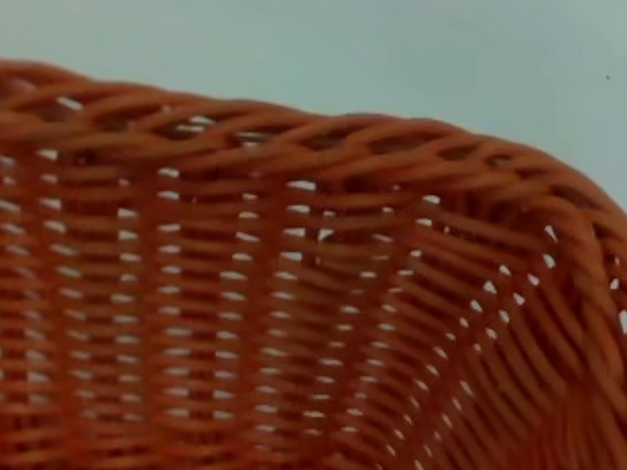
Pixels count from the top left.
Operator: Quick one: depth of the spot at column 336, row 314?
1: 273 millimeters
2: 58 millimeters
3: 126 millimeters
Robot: 1
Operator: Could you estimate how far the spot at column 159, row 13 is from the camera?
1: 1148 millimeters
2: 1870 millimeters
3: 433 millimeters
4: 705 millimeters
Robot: 3
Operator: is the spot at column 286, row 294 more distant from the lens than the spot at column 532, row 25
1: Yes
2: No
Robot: 2
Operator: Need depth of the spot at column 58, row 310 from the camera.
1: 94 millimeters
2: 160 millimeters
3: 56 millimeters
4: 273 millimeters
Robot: 4
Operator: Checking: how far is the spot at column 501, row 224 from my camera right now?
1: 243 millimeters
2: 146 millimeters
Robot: 1
